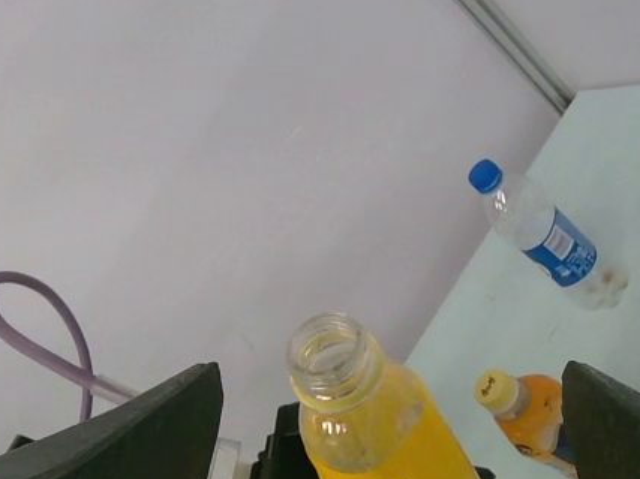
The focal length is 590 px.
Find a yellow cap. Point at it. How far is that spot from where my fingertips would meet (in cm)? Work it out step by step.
Where the fingertips would meet: pixel (390, 375), depth ≈ 14.9 cm
Yellow cap: pixel (496, 388), depth ≈ 42.8 cm
Forward = object depth - fingertip depth = 42.8 - 14.9 = 27.9 cm
Right of the fingertips ≈ 7.6 cm
Down from the fingertips ≈ 4.1 cm
Distance = sqrt(forward^2 + right^2 + down^2) = sqrt(27.9^2 + 7.6^2 + 4.1^2) = 29.2 cm
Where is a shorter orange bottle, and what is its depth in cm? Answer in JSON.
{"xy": [523, 403], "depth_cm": 43.4}
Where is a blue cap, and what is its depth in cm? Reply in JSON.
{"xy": [486, 174], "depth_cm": 56.8}
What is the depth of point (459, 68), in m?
0.918
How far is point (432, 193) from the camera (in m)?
0.951
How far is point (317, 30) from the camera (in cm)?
81.1
